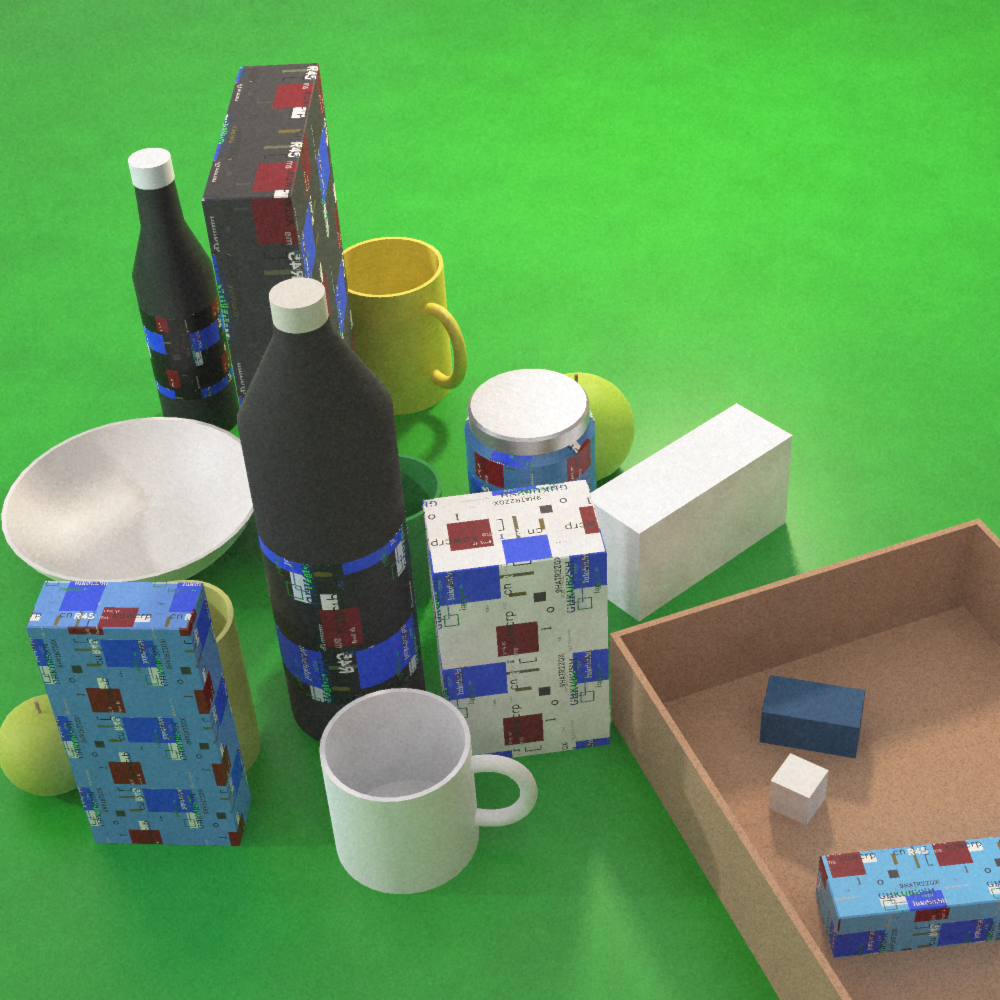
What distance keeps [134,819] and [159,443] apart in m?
0.355

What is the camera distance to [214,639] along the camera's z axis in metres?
0.943

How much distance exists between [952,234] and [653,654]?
639 mm

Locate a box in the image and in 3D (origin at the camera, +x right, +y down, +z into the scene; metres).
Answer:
(522,616), at (0.013, 0.067, 0.972)

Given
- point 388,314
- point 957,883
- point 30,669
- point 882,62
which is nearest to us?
point 957,883

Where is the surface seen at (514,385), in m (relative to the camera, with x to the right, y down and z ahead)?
(0.010, -0.077, 1.132)

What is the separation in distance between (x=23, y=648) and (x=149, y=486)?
0.559ft

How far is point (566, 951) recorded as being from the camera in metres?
0.937

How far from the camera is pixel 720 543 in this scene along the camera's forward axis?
3.802 ft

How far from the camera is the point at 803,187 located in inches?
61.81

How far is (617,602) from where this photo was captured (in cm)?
114.6

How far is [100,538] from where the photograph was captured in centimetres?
122.6

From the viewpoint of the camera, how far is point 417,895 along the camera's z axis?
97.1cm

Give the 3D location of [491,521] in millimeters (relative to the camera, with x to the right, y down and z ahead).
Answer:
(-5, 12, 974)

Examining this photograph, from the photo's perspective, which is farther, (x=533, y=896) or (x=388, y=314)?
(x=388, y=314)

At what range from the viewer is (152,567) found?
119.8cm

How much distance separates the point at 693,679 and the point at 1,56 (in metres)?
1.228

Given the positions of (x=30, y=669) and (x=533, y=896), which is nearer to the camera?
(x=533, y=896)
